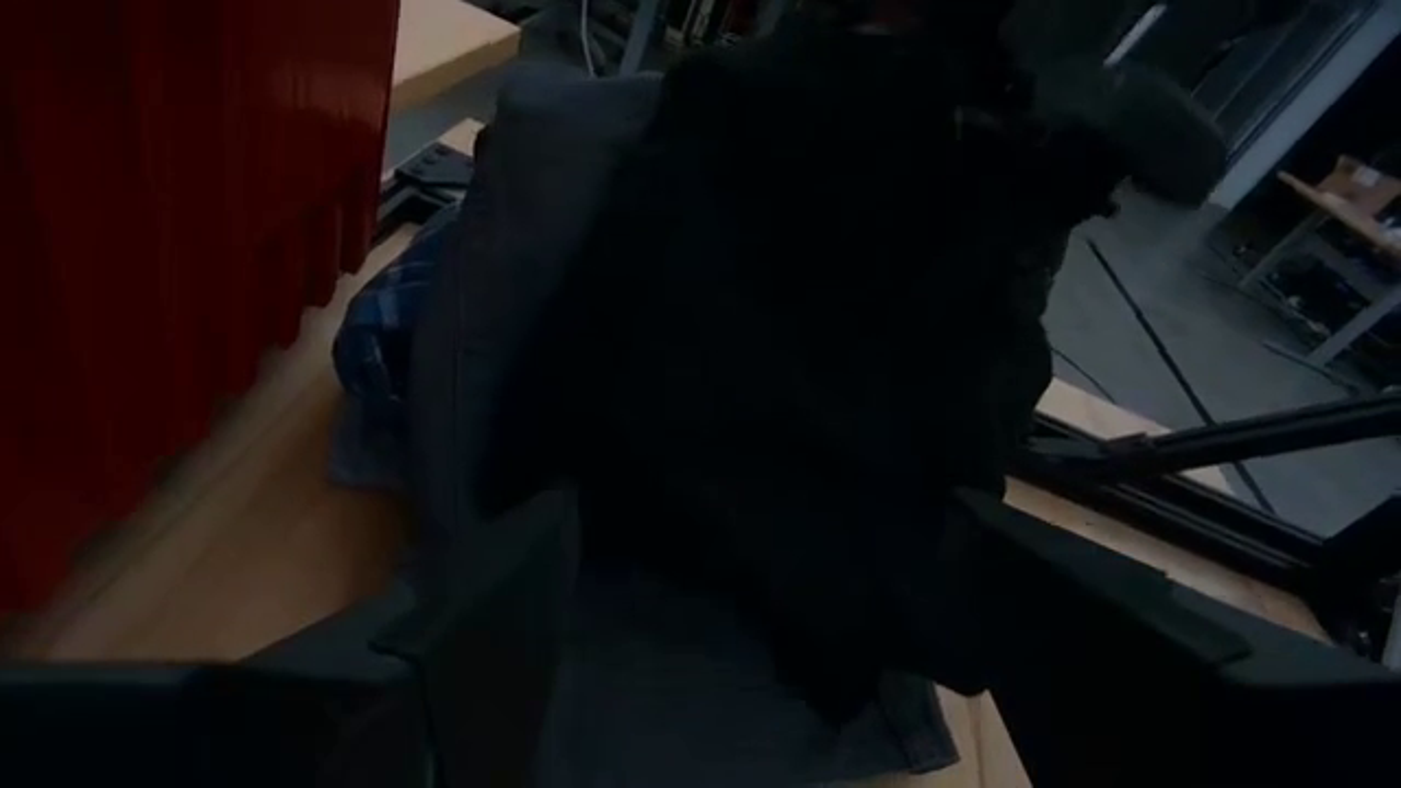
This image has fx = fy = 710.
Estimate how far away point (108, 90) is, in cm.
15.2
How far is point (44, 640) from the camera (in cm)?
22.3
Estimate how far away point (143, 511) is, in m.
0.26
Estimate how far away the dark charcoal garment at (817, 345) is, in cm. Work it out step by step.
Real size ≈ 18.6 cm
Endpoints: (691, 586), (955, 82)
Apparent size = √((955 − 691)² + (586 − 82)²) = 569 px
Depth = focal length × real size ÷ apparent size = 710 × 18.6 ÷ 569 = 23.2 cm
